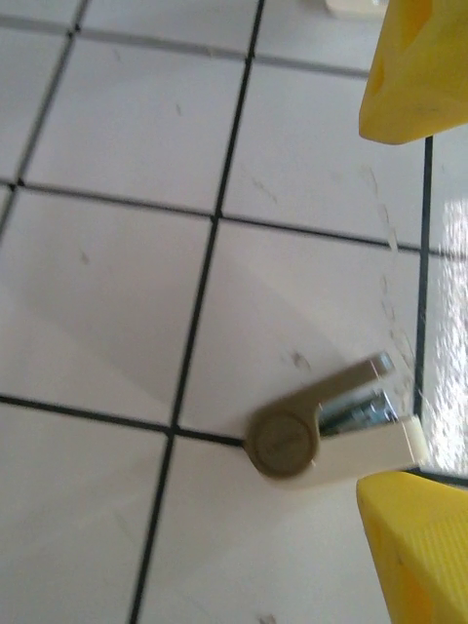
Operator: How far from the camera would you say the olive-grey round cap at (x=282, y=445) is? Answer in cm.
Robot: 13.2
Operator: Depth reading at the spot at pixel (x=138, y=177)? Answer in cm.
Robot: 19.0
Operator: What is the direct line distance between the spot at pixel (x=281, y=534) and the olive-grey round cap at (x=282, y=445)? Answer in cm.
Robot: 4.5
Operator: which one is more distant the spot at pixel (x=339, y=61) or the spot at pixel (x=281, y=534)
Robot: spot at pixel (x=339, y=61)
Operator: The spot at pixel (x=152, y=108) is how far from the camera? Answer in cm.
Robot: 20.1
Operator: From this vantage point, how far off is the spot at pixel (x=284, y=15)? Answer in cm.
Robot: 22.0
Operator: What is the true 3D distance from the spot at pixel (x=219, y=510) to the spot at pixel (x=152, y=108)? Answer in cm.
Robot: 19.5
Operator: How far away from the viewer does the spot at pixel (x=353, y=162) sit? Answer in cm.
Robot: 19.4
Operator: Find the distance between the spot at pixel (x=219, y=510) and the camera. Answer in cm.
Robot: 15.1
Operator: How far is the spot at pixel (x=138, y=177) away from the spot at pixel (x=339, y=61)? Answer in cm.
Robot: 13.0
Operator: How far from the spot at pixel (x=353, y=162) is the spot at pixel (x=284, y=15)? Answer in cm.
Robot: 10.4
